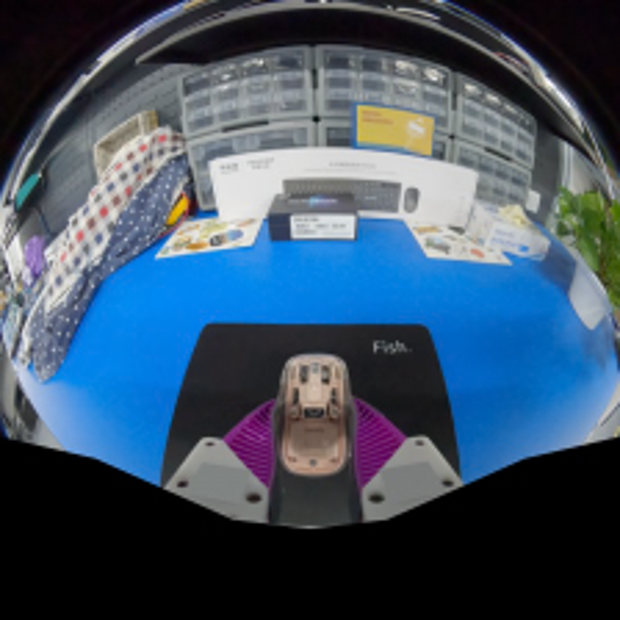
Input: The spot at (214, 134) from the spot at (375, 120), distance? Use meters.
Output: 0.328 meters.
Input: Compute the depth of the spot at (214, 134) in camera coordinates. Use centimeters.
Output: 38.3 centimeters.
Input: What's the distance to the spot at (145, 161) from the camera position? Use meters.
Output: 0.366 meters.
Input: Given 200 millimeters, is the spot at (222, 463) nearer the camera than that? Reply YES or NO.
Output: YES.
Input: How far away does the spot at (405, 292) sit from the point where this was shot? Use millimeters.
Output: 304 millimeters.
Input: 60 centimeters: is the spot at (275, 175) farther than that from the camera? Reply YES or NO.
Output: NO.
